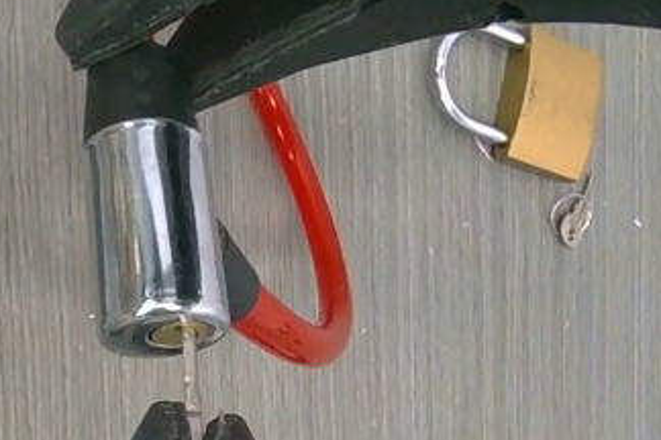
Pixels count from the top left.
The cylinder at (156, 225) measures 0.9 inches across.
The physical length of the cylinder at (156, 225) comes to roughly 1.7 inches.
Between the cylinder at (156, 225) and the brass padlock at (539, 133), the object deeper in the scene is the brass padlock.
